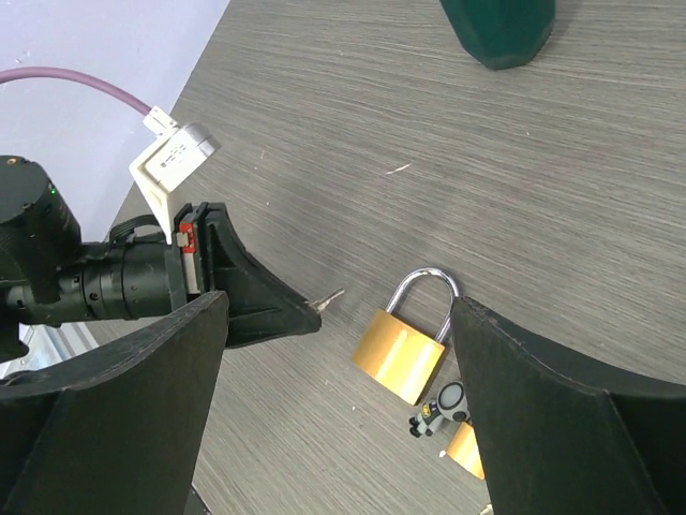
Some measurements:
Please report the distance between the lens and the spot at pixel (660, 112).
11.2in

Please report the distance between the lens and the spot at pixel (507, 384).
3.9in

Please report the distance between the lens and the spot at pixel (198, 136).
10.1in

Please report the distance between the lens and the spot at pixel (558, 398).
3.0in

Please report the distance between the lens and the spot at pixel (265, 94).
20.5in

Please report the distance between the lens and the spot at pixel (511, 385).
3.8in

